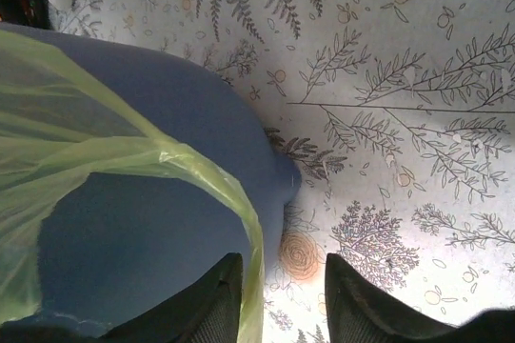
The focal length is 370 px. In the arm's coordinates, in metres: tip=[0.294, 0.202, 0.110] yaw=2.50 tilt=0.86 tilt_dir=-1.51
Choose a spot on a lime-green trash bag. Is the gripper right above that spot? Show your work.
Lime-green trash bag: at (53, 127)
Going straight down, the gripper lands at: (380, 209)
Offset right in the picture ≈ -0.027 m
Offset up in the picture ≈ 0.055 m
Picture right, in the arm's axes = (cos(yaw), sin(yaw)) = (cos(2.50), sin(2.50)) = (-0.801, 0.598)
Picture up, in the arm's axes = (-sin(yaw), cos(yaw)) = (-0.598, -0.801)
Move = offset right · picture right + offset up · picture up = -0.027 · (-0.801, 0.598) + 0.055 · (-0.598, -0.801) = (-0.011, -0.060) m
New position = tip + move = (0.294, 0.202) + (-0.011, -0.060) = (0.283, 0.142) m
Length of the move = √((-0.011)² + (-0.060)²) = 0.061 m
Lined up (within 0.02 m)? 0.061 ≥ 0.02, so no
